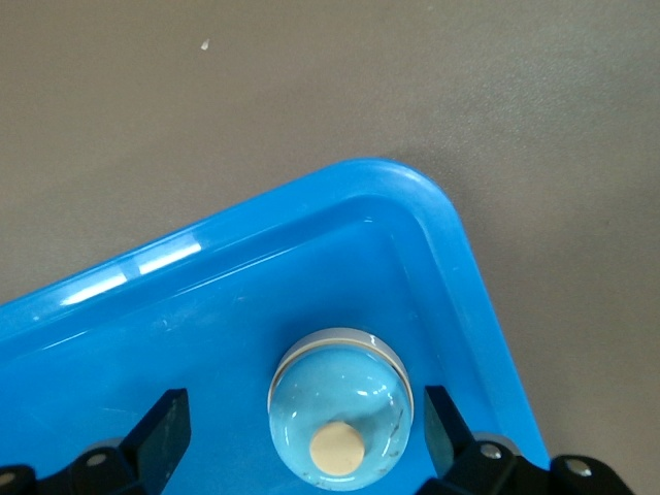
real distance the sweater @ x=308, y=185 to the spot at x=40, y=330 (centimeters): not found
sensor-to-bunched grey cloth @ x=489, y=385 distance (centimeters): no bunched grey cloth in view
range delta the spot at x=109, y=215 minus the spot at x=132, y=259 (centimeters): 3
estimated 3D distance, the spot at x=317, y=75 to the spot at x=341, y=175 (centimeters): 6
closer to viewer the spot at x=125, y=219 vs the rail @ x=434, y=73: not in frame
